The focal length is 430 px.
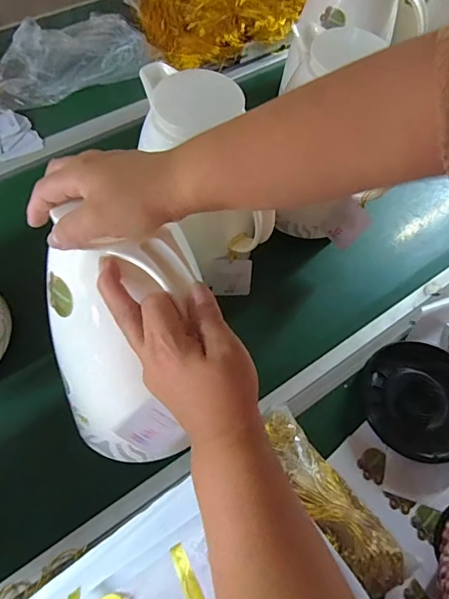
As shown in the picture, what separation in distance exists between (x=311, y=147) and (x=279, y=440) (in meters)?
0.309

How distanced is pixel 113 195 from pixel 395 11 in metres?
0.566

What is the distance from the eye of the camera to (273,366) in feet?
2.079

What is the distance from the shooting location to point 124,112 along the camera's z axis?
0.729m

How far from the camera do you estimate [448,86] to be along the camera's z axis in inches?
9.49

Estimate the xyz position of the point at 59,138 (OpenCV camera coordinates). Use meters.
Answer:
(-0.276, -0.270, 0.708)

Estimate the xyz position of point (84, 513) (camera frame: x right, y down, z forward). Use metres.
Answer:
(-0.150, 0.230, 0.473)

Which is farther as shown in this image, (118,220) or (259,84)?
(259,84)

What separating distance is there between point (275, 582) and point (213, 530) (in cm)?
4.5

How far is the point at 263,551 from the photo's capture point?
0.253 m

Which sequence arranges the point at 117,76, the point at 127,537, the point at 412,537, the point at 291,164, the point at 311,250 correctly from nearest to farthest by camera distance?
the point at 291,164, the point at 127,537, the point at 412,537, the point at 311,250, the point at 117,76

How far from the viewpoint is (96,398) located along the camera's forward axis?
0.398 m

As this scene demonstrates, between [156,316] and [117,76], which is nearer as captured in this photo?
[156,316]

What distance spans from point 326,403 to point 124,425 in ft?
0.855

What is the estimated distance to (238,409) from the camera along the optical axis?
0.282 m

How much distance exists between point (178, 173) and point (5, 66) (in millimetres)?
698

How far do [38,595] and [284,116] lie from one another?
44.2 cm

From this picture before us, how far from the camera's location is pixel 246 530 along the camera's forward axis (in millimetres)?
258

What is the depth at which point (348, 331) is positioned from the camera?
61.8 cm

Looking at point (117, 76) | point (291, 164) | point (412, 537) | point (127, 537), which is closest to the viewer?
point (291, 164)

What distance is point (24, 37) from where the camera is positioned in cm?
71.3

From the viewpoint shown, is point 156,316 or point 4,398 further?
point 4,398

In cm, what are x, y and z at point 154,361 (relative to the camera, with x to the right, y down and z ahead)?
(-4.7, 4.0, 28.6)
